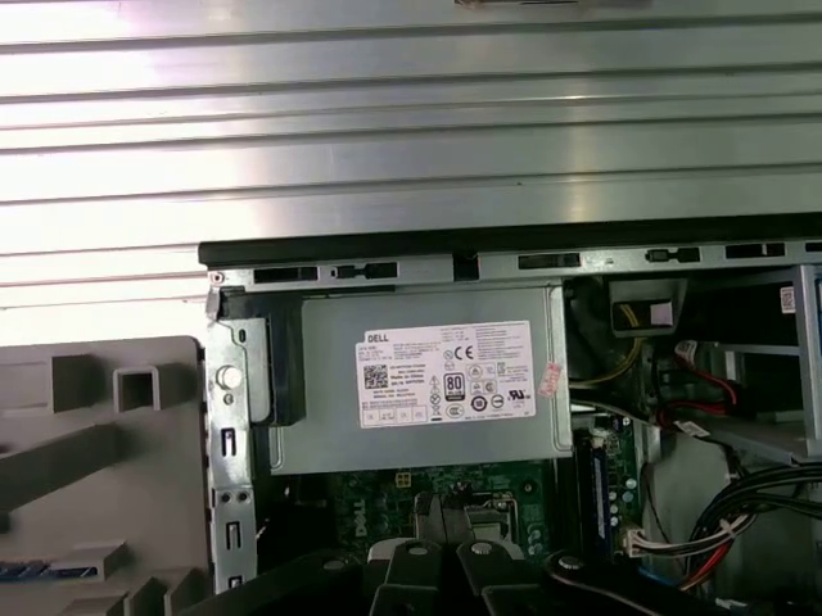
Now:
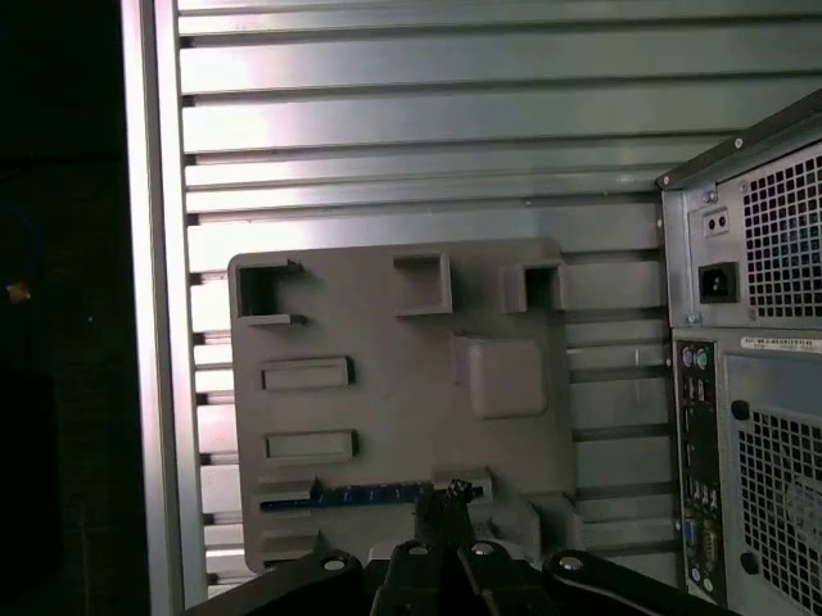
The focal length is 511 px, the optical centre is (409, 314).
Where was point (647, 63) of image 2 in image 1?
[285, 173]
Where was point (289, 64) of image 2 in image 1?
out of view
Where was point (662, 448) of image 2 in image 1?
hidden
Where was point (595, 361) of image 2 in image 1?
hidden
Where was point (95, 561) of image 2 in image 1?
out of view
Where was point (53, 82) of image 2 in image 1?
out of view
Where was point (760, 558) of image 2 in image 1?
out of view
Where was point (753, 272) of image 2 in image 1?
hidden
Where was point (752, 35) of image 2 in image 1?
[383, 145]
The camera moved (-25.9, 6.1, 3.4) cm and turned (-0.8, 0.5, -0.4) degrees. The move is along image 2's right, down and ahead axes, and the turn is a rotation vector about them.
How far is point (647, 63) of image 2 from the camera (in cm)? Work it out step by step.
Same point in image 1: (285, 173)
Lens distortion: small
Corrected for the turn = (285, 173) rotated by (0.8, -0.5, 0.4) degrees = (281, 164)
Parallax in x = 281 - 647 = -366 px
Pixels from centre = 281 - 409 = -128 px
Depth = (focal length · move right - pixels from centre · move ahead) / parallax = (511 · (-25.9) - (-128) · 3.4) / (-366) = (-13234.9 - (-435.2)) / (-366) = -12799.7 / (-366) = 35.0 cm
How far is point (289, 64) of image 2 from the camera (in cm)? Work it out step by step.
Same point in image 1: out of view, so can't triangulate
Depth ≈ 34.0 cm
